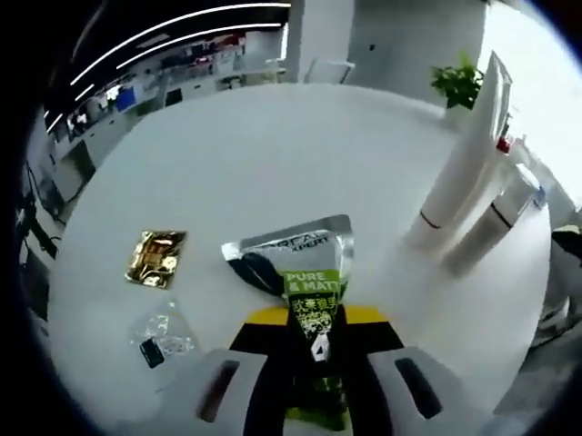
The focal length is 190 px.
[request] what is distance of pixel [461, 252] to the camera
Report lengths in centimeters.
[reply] 13.7 cm.
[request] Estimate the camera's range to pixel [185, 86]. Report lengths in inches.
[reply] 52.0 in.
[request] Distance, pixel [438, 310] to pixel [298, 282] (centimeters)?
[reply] 13.3 cm.
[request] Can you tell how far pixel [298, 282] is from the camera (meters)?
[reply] 0.110 m.
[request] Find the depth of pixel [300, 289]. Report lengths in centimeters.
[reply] 10.7 cm.
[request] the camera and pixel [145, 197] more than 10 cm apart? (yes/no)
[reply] Yes.
